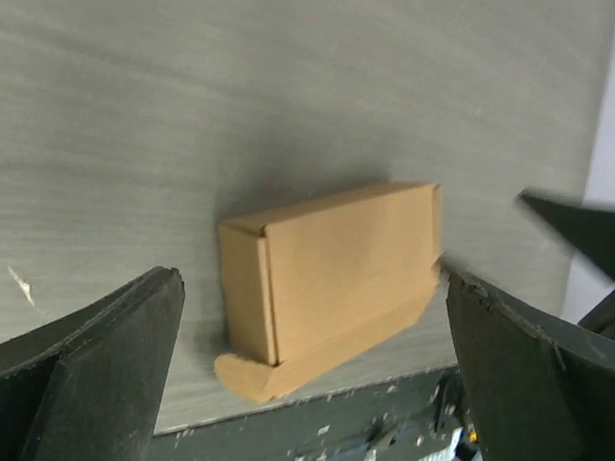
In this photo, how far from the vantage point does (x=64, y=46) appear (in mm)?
242

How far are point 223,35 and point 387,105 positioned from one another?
16.3 centimetres

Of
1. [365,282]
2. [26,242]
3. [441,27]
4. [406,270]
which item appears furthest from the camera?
[441,27]

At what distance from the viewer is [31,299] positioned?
25.5cm

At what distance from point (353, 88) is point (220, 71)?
120 mm

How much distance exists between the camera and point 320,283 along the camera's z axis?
31.7cm

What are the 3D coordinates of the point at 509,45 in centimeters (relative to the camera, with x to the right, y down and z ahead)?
(22.5, -20.6, 51.8)

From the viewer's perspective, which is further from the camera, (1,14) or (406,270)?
(406,270)

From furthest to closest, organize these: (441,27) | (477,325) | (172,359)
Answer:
(441,27) > (172,359) > (477,325)

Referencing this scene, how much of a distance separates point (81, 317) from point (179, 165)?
0.20 m

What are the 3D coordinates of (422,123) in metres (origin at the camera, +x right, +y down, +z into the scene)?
(0.108, -0.100, 0.443)

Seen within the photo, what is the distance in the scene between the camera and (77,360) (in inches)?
3.40

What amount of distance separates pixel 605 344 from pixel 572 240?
21.0 cm

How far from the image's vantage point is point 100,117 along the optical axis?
26.0 cm

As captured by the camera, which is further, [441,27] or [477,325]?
[441,27]

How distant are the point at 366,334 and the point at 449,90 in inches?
10.00

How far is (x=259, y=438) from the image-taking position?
1.242 ft

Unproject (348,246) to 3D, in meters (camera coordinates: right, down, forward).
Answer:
(0.028, 0.011, 0.330)

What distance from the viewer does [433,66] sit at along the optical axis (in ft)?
1.44

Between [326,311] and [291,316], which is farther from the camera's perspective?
[326,311]

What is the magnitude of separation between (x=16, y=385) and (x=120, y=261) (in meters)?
0.22

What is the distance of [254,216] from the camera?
32.4 cm

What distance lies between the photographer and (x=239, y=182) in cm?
32.5
